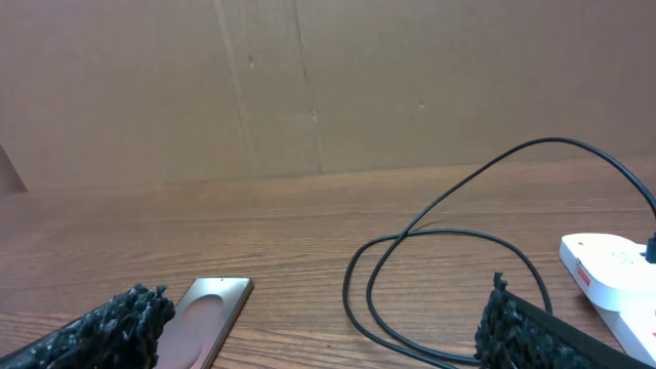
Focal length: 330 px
Query: what sideways move puts the gripper in line with the socket seen at [615, 271]?
Result: Centering the tool tip on the socket seen at [615, 271] calls for a sideways translation of 0.227 m right.
Query: What is the depth gap between the gripper fingertips and the socket seen at [615, 271], along the approach direction only?
Result: The fingertips would draw even with the socket seen at [615, 271] after a forward move of 0.136 m.
Query: Would the gripper have to move left or right to meet the phone seen at [210, 312]?
Result: Relative to the end effector, the phone seen at [210, 312] falls on the left.
Query: Forward gap along the tool axis between gripper tips and the phone seen at [210, 312]?
Result: Counting only the direction the gripper points, the phone seen at [210, 312] is ahead of the jaw tips by 0.192 m.
